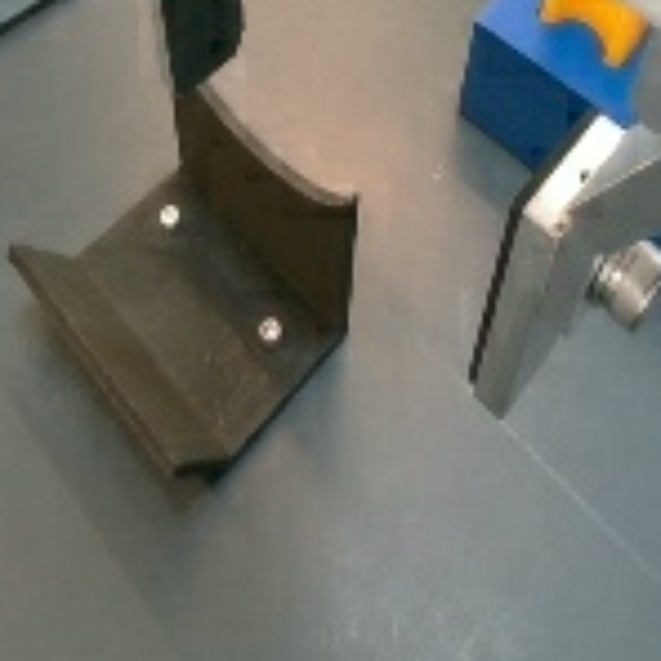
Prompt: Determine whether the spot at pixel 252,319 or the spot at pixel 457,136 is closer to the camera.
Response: Should be the spot at pixel 252,319.

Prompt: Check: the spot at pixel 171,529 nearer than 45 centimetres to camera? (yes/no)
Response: Yes

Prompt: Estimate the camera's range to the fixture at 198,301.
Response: Roughly 34.0 centimetres from the viewpoint.

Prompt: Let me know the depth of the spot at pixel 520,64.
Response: Looks like 37.1 centimetres.

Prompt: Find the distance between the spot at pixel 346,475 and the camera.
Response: About 31.2 centimetres from the camera.

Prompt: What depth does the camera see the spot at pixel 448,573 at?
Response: 29.5 centimetres, roughly.

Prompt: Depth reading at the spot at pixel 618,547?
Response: About 30.4 centimetres.

